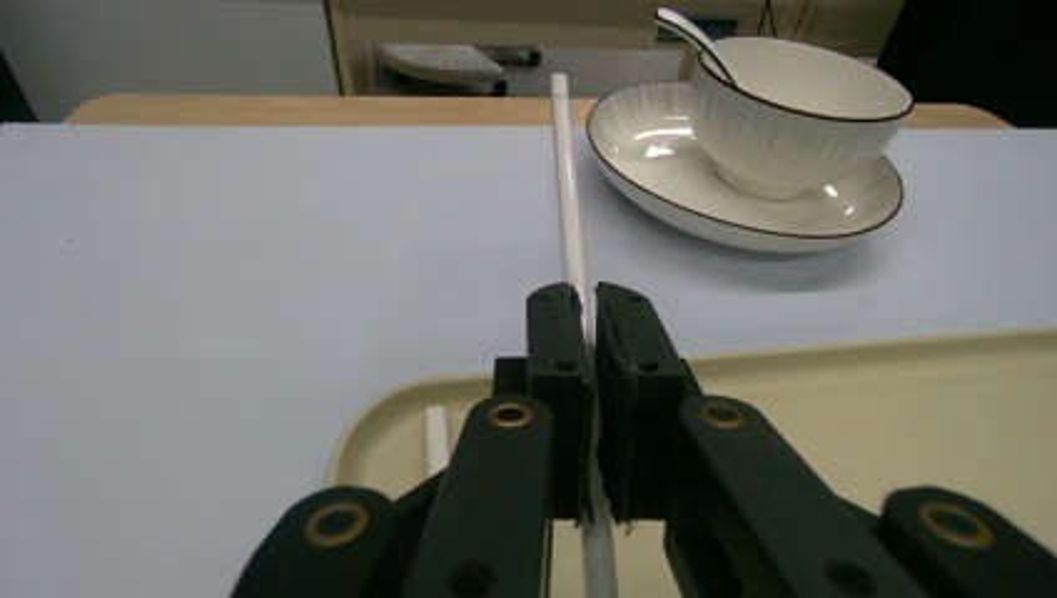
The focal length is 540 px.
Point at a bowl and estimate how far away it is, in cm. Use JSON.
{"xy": [801, 125], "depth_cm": 25.4}
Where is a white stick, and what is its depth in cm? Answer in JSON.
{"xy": [597, 531], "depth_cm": 8.5}
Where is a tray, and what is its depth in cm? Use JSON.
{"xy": [903, 414], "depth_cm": 21.1}
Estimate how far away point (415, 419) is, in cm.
19.0
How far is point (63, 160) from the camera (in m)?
0.298
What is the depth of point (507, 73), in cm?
189.2
